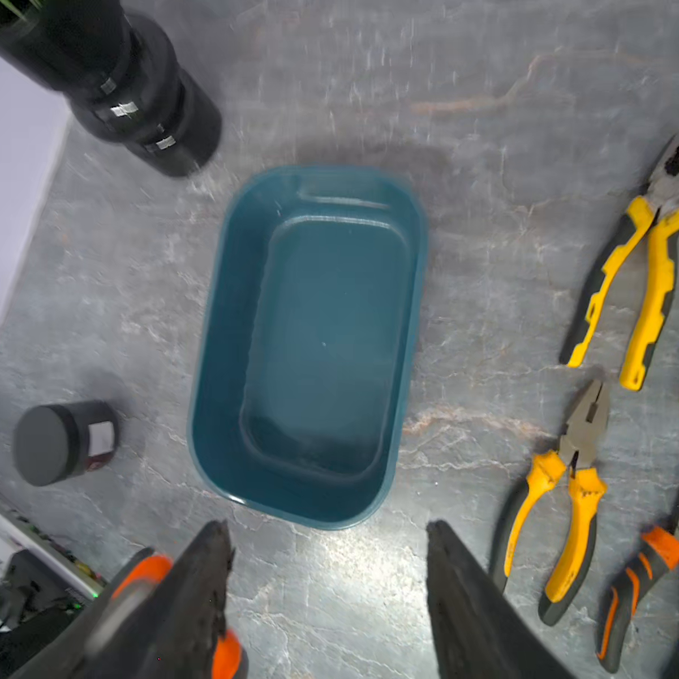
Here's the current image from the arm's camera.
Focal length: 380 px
### can u tell if the storage box @ (214, 352) is left or right of gripper
left

### How much reach is still needed along the approach axis to get level with the storage box @ (214, 352) in cm?
21.0 cm

